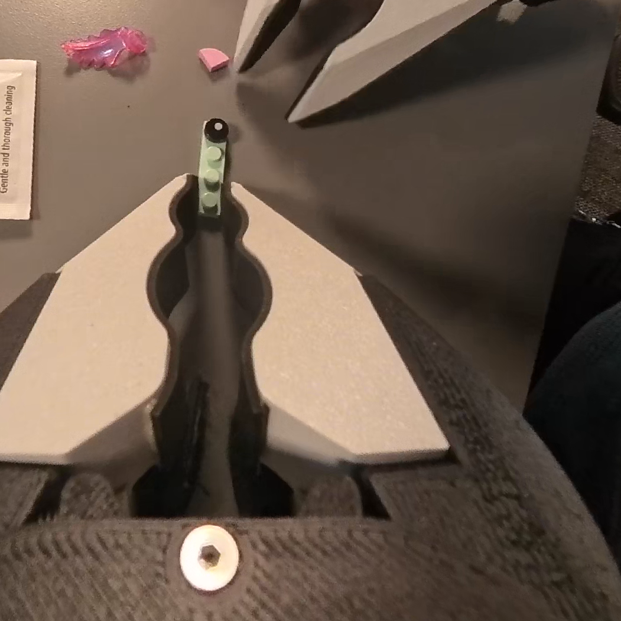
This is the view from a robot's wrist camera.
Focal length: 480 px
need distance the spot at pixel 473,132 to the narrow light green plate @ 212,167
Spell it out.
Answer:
ten centimetres
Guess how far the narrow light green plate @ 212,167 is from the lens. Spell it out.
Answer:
fourteen centimetres
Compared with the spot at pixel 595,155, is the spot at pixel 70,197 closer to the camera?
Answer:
yes
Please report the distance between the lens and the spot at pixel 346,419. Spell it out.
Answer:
seven centimetres
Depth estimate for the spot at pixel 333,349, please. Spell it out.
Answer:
eight centimetres
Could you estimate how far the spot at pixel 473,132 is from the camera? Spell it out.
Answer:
nineteen centimetres
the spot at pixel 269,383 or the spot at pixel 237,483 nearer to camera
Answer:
the spot at pixel 269,383
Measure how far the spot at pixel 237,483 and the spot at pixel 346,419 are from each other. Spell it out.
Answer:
eight centimetres
